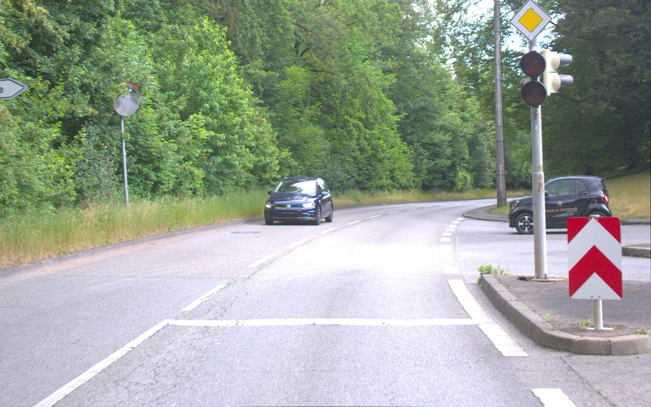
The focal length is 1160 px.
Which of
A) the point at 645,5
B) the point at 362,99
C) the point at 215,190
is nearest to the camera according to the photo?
the point at 215,190

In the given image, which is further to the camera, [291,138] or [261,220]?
[291,138]

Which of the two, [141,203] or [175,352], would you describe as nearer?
[175,352]

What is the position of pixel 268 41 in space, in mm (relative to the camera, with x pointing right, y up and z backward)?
(-2275, 6526, -48257)

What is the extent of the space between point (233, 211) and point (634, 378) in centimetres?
2699

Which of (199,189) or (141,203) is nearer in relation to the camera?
(141,203)

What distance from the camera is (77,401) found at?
8279 millimetres

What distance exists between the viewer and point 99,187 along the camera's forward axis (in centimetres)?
2661

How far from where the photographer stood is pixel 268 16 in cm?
4934

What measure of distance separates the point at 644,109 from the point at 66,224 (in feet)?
125

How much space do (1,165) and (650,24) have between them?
3441 centimetres

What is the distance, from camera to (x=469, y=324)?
12.6 meters

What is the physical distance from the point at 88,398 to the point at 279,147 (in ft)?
122

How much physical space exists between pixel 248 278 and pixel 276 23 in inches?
1526

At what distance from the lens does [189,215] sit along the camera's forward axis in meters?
30.8

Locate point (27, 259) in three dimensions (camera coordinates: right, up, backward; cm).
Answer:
(-475, -97, -1870)

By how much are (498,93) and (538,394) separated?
152ft

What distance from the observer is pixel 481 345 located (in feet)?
36.2

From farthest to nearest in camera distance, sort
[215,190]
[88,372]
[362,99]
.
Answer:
[362,99], [215,190], [88,372]

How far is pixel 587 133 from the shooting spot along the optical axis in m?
53.8

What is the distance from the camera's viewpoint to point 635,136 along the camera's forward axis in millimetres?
53323

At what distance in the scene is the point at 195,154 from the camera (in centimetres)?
3408

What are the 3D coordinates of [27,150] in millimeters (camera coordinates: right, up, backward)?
(-5321, 883, -20911)
